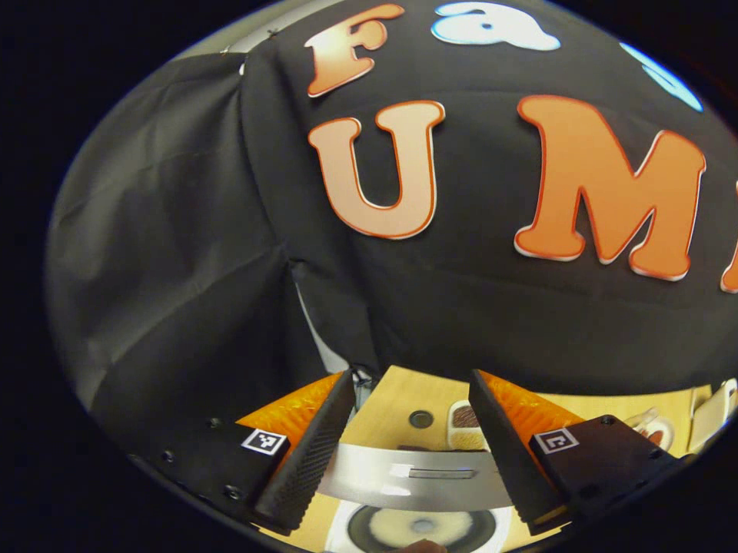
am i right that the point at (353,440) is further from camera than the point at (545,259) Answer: Yes.
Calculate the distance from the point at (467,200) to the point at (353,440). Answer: 63.8 centimeters.
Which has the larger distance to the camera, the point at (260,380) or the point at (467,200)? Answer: The point at (260,380).
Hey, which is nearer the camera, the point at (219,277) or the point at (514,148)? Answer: The point at (514,148).
